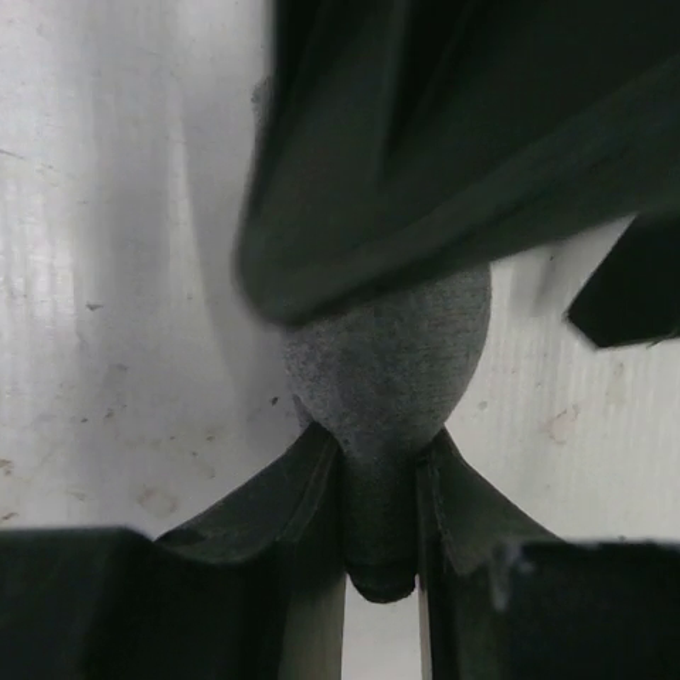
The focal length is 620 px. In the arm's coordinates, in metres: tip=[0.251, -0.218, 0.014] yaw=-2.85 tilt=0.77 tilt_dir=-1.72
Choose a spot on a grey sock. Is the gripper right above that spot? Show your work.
Grey sock: pixel (384, 360)
Going straight down, the gripper lands at: (372, 407)
Gap right in the picture ≈ -0.013 m
Gap up in the picture ≈ 0.023 m
Picture right, in the arm's axes = (cos(yaw), sin(yaw)) = (cos(-2.85), sin(-2.85)) = (-0.958, -0.287)
Picture up, in the arm's axes = (-sin(yaw), cos(yaw)) = (0.287, -0.958)
Move = gap right * picture right + gap up * picture up = -0.013 * (-0.958, -0.287) + 0.023 * (0.287, -0.958) = (0.019, -0.018) m
New position = tip + move = (0.251, -0.218) + (0.019, -0.018) = (0.270, -0.236) m
Length of the move = sqrt(0.019^2 + (-0.018)^2) = 0.026 m
Lined up (within 0.02 m)? 0.026 >= 0.02, so no
